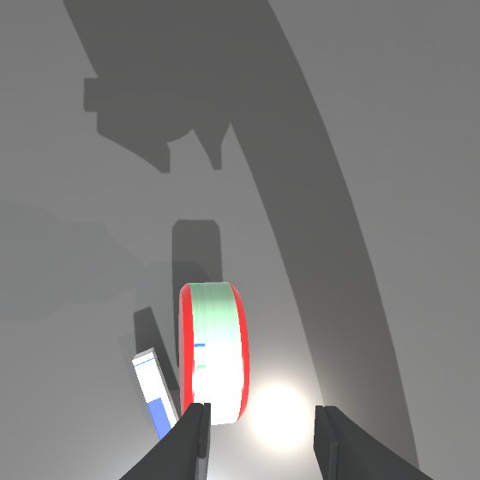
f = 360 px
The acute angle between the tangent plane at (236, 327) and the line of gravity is 67°.
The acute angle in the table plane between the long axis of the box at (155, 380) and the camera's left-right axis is 68°.
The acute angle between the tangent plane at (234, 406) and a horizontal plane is 39°.
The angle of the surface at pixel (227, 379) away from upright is 74°.
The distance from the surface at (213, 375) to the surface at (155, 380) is 6 centimeters.
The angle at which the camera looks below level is 74°.
